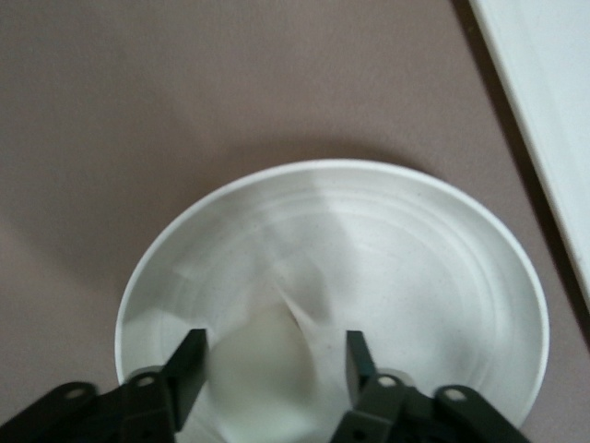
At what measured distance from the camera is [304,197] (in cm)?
15.1

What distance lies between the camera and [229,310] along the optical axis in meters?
0.17

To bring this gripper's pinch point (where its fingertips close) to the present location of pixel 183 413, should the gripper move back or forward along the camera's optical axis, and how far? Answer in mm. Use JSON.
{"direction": "back", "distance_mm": 33}

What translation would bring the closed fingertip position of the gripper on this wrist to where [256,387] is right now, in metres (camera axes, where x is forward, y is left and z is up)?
(0.014, 0.010, -0.019)

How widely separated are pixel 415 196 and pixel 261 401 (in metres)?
0.13

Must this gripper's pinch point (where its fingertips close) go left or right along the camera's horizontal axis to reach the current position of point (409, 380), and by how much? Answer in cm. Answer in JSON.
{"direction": "right", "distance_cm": 6.6}

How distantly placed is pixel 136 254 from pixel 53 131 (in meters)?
0.06

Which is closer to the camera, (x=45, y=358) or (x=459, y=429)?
(x=459, y=429)

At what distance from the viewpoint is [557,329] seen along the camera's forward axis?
18.4cm

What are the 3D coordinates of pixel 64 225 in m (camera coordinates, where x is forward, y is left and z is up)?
(0.167, 0.110, 0.000)

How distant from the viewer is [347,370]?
0.484 ft

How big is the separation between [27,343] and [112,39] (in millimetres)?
160

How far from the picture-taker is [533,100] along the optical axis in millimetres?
146

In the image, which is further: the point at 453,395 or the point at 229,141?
the point at 229,141

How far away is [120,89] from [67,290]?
0.10 meters

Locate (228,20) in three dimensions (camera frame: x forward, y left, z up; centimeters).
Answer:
(14.1, 2.8, 8.1)

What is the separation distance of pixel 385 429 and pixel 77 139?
162 mm

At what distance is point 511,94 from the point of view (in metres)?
0.15

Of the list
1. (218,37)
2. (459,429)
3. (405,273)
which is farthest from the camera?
(405,273)

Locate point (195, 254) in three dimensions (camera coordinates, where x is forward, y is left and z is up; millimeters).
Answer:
(156, 45, -13)

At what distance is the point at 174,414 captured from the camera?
12.1 cm

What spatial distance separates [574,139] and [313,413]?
17.7 cm

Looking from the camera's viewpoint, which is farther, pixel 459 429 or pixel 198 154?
pixel 198 154

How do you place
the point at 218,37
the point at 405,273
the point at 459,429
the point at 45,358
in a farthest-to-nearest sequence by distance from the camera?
the point at 45,358
the point at 405,273
the point at 218,37
the point at 459,429

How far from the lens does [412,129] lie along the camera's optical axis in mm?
154

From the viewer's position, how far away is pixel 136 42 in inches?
5.64

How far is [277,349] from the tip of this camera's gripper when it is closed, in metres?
0.01
